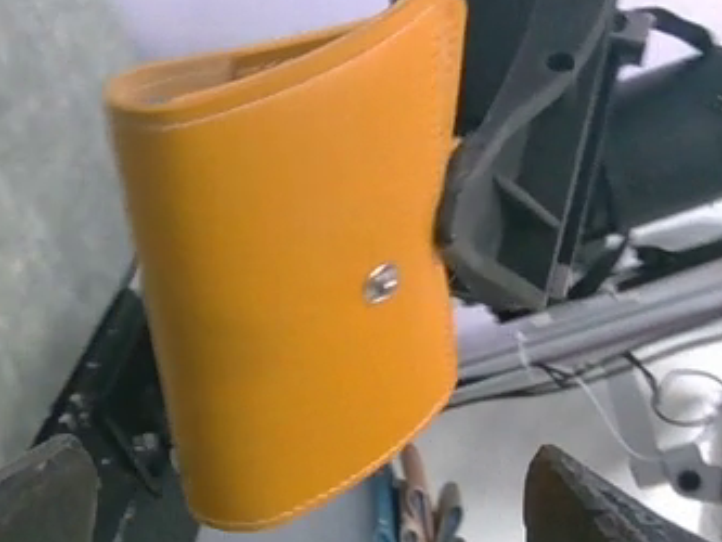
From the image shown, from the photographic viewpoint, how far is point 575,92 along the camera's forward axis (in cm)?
27.2

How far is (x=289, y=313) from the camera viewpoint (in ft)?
0.587

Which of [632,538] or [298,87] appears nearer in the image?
[632,538]

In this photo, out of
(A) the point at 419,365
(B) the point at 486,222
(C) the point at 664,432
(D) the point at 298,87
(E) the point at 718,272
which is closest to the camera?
(D) the point at 298,87

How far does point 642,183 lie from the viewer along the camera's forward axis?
34.8 cm

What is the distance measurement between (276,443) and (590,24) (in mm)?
152

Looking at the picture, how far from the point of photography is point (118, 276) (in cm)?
57.1

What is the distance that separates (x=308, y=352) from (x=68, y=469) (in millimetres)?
63

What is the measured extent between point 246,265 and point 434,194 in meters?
0.049

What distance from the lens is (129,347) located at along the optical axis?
0.526 meters

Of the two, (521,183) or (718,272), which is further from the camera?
(718,272)

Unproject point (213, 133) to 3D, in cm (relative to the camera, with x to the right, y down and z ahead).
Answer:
(-2.4, -2.2, 15.1)

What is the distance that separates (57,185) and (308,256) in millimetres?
403

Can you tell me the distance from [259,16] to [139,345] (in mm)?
339

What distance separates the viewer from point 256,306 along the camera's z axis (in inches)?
6.87

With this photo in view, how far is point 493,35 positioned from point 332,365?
134mm

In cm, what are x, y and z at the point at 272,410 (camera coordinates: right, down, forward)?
(-1.8, 2.8, 18.7)

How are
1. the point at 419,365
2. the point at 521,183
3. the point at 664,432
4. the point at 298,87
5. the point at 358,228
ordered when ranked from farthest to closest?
the point at 664,432, the point at 521,183, the point at 419,365, the point at 358,228, the point at 298,87

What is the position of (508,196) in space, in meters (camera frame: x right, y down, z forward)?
(0.038, -0.019, 0.244)

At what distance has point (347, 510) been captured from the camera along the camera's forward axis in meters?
0.827

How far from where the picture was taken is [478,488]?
1.251m

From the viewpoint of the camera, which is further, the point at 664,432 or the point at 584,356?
the point at 664,432

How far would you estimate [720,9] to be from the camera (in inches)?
30.09
